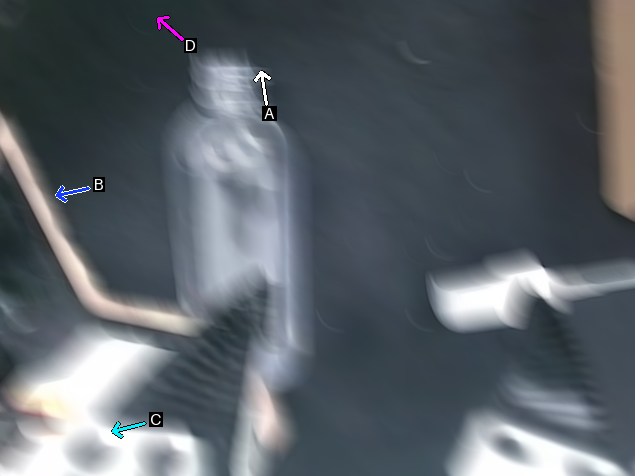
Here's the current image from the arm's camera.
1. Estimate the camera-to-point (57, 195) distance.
About 6.9 inches.
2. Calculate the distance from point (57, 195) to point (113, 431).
About 5.0 inches.
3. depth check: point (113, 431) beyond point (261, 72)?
No.
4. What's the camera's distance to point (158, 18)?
About 6.1 inches.
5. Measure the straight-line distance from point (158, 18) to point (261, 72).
About 1.5 inches.
